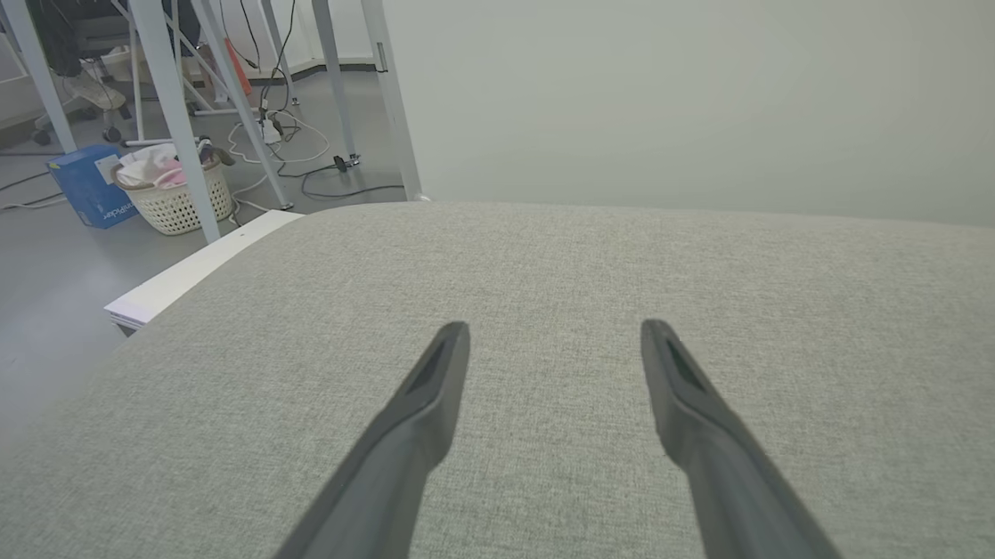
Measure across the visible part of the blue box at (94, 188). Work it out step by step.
True size ≈ 21.3 cm
Opposite edges: (78, 149), (109, 226)
Apparent size = sqrt((109 - 78)^2 + (226 - 149)^2) = 83 px
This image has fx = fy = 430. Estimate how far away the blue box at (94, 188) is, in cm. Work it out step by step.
Distance from the camera = focal length * true size / apparent size = 430 * 21.3 / 83 = 110.3 cm
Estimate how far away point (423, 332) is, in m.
0.247
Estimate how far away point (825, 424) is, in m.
0.186
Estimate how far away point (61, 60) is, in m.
1.582
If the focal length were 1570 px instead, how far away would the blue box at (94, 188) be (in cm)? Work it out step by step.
Distance from the camera = focal length * true size / apparent size = 1570 * 21.3 / 83 = 402.9 cm
